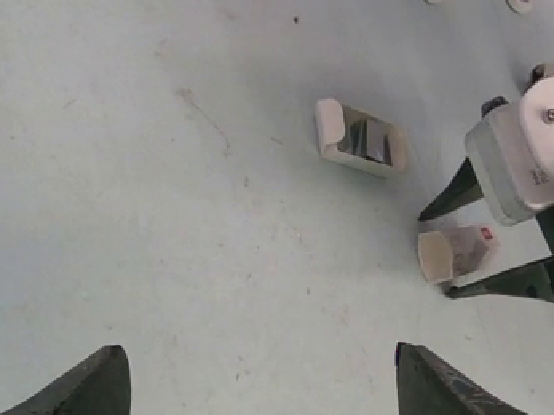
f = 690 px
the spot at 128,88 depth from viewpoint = 0.327 m
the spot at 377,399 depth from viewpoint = 0.343 m
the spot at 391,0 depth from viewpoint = 0.509 m
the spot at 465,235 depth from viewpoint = 0.408 m
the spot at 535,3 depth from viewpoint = 0.671 m
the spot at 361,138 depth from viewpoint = 0.402 m
